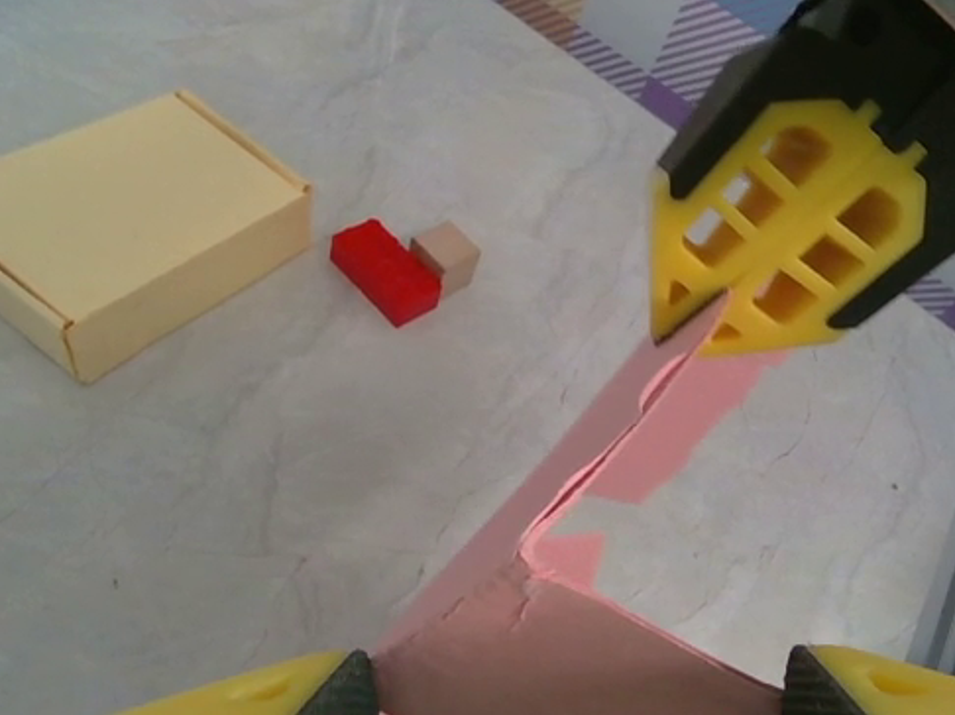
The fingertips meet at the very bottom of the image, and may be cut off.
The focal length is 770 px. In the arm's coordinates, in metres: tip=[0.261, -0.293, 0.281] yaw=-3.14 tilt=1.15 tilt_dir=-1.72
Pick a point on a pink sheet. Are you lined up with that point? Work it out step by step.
Pink sheet: at (566, 712)
Where the gripper would land if it went straight down: (577, 687)
Error right in the image ≈ 0.001 m
Error up in the image ≈ -0.001 m
Image right, in the arm's axes = (cos(yaw), sin(yaw)) = (cos(-3.14), sin(-3.14)) = (-1.000, -0.002)
Image up, in the arm's axes = (-sin(yaw), cos(yaw)) = (0.002, -1.000)
Move = error right · image right + error up · image up = 0.001 · (-1.000, -0.002) + (-0.001) · (0.002, -1.000) = (-0.001, 0.001) m
New position = tip + move = (0.261, -0.293) + (-0.001, 0.001) = (0.260, -0.292) m
Length of the move = √((-0.001)² + 0.001²) = 0.001 m
Lined up (within 0.02 m)? 0.001 < 0.02, so yes
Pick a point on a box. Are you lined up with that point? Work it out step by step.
Box: at (112, 230)
Where the gripper would land if it went straight down: (577, 687)
Error right in the image ≈ -0.164 m
Error up in the image ≈ 0.263 m
Image right, in the arm's axes = (cos(yaw), sin(yaw)) = (cos(-3.14), sin(-3.14)) = (-1.000, -0.002)
Image up, in the arm's axes = (-sin(yaw), cos(yaw)) = (0.002, -1.000)
Move = error right · image right + error up · image up = -0.164 · (-1.000, -0.002) + 0.263 · (0.002, -1.000) = (0.165, -0.263) m
New position = tip + move = (0.261, -0.293) + (0.165, -0.263) = (0.426, -0.556) m
Length of the move = √(0.165² + (-0.263)²) = 0.310 m
Lined up (within 0.02 m)? 0.310 ≥ 0.02, so no
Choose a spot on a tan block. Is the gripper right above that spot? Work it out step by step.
Tan block: at (445, 246)
Where the gripper would land if it went straight down: (577, 687)
Error right in the image ≈ -0.004 m
Error up in the image ≈ 0.319 m
Image right, in the arm's axes = (cos(yaw), sin(yaw)) = (cos(-3.14), sin(-3.14)) = (-1.000, -0.002)
Image up, in the arm's axes = (-sin(yaw), cos(yaw)) = (0.002, -1.000)
Move = error right · image right + error up · image up = -0.004 · (-1.000, -0.002) + 0.319 · (0.002, -1.000) = (0.005, -0.319) m
New position = tip + move = (0.261, -0.293) + (0.005, -0.319) = (0.266, -0.612) m
Length of the move = √(0.005² + (-0.319)²) = 0.319 m
Lined up (within 0.02 m)? 0.319 ≥ 0.02, so no
